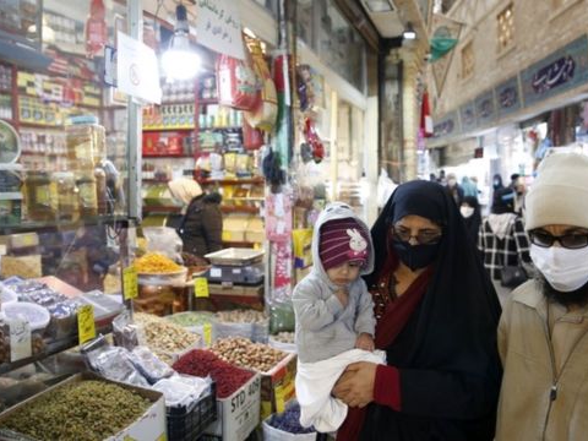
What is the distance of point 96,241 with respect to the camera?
248 centimetres

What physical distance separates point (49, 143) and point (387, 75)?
233 inches

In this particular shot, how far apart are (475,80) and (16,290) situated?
16.3 m

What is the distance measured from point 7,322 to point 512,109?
13.0 metres

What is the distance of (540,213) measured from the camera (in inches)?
51.0

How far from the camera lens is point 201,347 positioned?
304 cm

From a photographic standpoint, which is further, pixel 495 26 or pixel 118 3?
pixel 495 26

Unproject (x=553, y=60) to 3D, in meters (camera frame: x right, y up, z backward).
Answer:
(5.43, 3.35, -9.57)

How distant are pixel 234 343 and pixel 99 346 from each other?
3.42 feet

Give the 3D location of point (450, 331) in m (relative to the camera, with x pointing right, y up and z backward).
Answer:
(0.49, -0.35, -1.47)

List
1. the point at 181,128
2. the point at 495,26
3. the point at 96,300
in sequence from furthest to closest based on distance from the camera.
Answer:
the point at 495,26 > the point at 181,128 > the point at 96,300

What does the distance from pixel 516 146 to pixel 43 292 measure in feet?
44.3

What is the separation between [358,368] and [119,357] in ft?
3.87

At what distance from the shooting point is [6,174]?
67.5 inches

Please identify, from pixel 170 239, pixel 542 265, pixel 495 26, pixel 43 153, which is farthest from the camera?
pixel 495 26

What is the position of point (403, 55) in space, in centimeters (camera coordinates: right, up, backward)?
(174, 261, -740)

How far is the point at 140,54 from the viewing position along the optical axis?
2.29 metres

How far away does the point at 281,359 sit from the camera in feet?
9.65

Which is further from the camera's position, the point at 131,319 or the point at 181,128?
the point at 181,128

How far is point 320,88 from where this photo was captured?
445cm

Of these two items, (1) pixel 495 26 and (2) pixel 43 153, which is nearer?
(2) pixel 43 153

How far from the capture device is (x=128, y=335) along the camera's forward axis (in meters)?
2.36

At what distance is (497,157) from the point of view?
14856 millimetres
